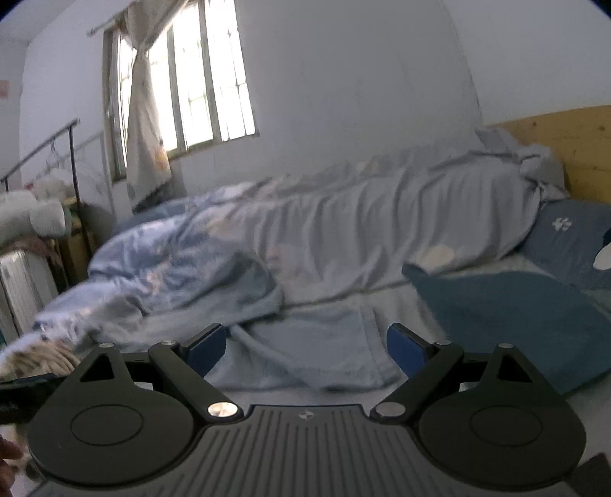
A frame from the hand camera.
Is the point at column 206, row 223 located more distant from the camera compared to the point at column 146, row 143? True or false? False
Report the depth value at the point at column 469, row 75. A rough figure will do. 107 cm
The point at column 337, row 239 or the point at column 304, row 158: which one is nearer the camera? The point at column 337, row 239
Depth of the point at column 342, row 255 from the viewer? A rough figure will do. 74 cm
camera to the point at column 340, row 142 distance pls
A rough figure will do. 123 cm
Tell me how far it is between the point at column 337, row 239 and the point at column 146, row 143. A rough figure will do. 108 cm
